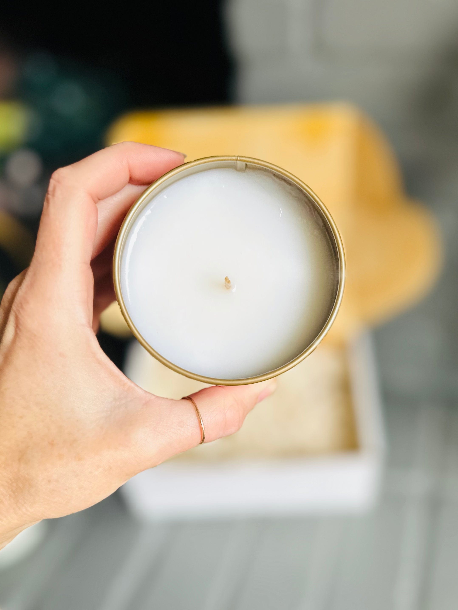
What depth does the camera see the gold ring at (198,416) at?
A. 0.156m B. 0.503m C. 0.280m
C. 0.280m
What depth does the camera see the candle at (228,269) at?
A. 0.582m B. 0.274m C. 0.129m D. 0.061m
B. 0.274m
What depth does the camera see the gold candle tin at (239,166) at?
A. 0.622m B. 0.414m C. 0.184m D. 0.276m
D. 0.276m
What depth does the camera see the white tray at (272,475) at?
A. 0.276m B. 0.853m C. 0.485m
C. 0.485m
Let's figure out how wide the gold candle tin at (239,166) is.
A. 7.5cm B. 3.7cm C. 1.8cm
A. 7.5cm
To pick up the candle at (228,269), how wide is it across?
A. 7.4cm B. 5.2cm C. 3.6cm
A. 7.4cm
